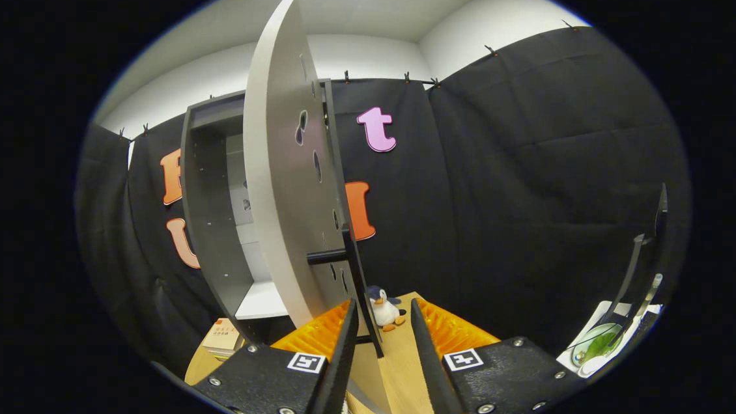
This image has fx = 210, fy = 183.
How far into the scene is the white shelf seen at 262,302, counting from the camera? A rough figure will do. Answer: ~0.47 metres.
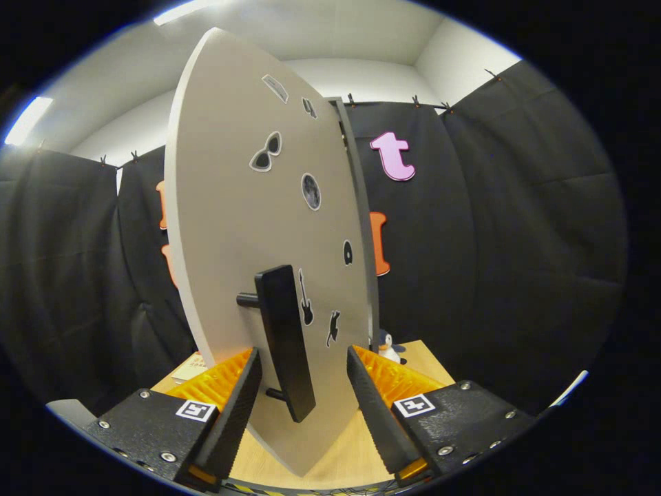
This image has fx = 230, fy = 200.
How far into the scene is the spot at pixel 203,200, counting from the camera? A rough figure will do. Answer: ~0.12 metres.
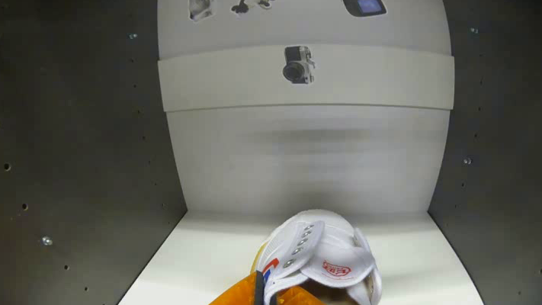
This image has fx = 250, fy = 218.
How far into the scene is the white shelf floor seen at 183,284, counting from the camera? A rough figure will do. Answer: ~0.19 metres.
